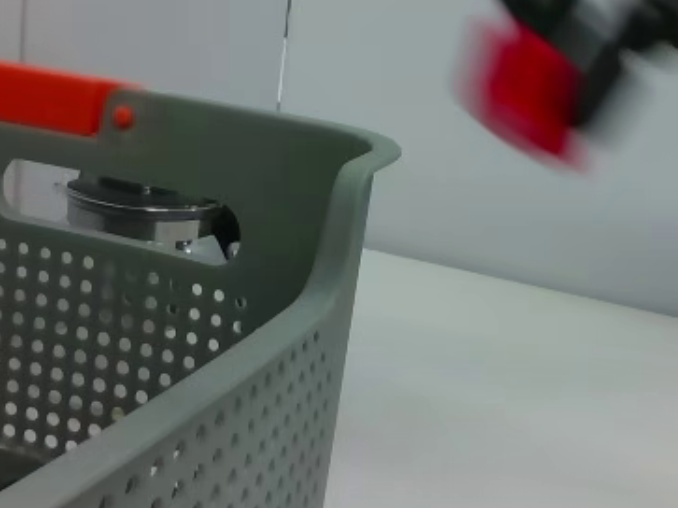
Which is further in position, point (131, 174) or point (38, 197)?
point (38, 197)

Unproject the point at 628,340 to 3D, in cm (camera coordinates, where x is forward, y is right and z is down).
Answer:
(80.4, 20.3, 6.1)

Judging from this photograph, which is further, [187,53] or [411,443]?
[187,53]

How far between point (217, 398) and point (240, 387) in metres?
0.029

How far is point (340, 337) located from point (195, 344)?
92 millimetres

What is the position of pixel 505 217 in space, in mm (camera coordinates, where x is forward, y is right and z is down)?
(921, 135, -30)

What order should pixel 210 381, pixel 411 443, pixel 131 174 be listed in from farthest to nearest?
1. pixel 411 443
2. pixel 131 174
3. pixel 210 381

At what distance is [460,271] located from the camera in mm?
925

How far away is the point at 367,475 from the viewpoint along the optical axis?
0.565 metres

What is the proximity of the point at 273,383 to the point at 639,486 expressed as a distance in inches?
12.94

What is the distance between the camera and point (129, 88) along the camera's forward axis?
1.456ft

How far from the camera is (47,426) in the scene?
480 mm

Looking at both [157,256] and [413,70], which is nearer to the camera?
[157,256]

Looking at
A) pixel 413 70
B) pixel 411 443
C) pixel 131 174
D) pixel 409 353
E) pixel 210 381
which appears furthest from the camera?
pixel 413 70

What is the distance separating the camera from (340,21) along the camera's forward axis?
945mm

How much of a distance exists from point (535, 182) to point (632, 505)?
0.383 m

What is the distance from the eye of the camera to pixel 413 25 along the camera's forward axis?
0.920 metres

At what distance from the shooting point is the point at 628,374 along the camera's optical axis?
742 mm

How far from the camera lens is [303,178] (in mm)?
417

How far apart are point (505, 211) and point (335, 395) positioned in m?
0.554

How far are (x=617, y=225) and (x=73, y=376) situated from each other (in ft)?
1.738

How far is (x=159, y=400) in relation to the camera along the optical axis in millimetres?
251

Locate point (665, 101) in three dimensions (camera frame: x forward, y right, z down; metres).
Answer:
(0.851, 0.244, -0.114)
